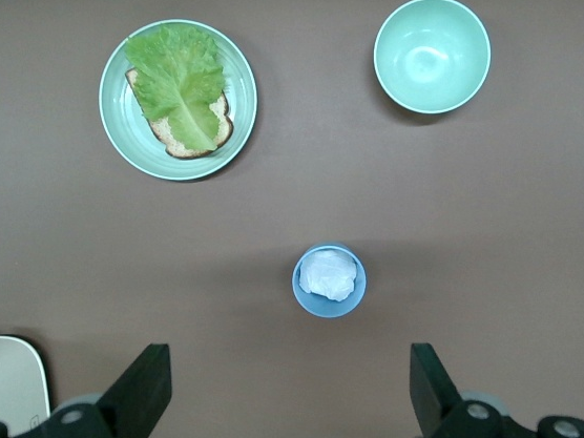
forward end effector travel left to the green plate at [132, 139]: 0.368 m
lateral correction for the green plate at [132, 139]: Left
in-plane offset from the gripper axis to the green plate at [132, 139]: Left: 0.228 m; up: 0.107 m
